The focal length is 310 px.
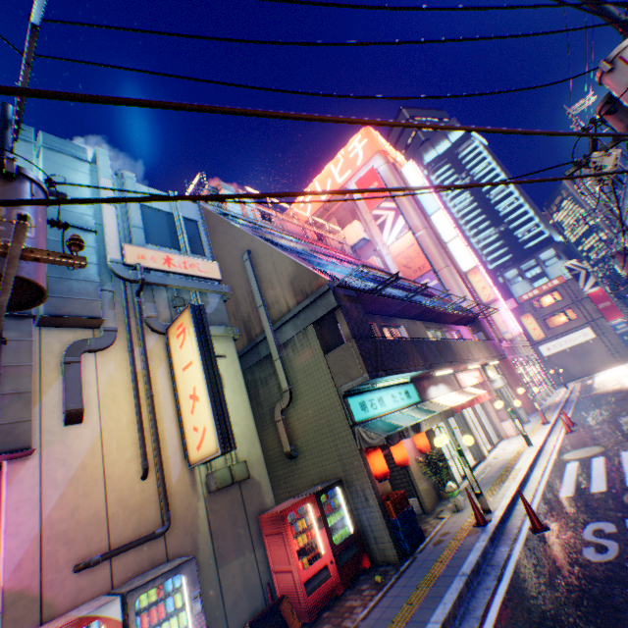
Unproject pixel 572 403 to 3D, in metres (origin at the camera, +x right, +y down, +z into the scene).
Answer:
(18.51, 6.43, 22.48)

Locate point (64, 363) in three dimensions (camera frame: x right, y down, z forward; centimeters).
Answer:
(-502, 100, 631)

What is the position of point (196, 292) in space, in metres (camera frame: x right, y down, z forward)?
(-3.62, -0.65, 9.69)

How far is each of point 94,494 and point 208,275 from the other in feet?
20.4

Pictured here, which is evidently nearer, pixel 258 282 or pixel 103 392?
pixel 103 392

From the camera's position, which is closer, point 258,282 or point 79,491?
point 79,491

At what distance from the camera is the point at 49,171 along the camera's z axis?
7.82 metres

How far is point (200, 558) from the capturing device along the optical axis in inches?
251

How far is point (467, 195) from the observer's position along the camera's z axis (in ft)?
258

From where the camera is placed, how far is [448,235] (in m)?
30.2

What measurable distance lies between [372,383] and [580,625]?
5869 mm

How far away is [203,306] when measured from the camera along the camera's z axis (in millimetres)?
7516

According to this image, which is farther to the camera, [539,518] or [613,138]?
[539,518]

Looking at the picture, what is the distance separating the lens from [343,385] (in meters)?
9.09

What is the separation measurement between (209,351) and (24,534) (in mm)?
4024

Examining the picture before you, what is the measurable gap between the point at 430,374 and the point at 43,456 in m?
12.7

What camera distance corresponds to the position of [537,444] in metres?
13.7

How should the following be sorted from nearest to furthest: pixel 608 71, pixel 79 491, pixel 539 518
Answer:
pixel 79 491 < pixel 608 71 < pixel 539 518

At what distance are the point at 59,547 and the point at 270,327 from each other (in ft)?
23.8

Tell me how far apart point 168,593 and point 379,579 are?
4450 millimetres

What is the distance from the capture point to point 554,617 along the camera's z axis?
453 cm

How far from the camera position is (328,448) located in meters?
9.23

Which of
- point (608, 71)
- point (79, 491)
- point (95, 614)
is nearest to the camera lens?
point (95, 614)
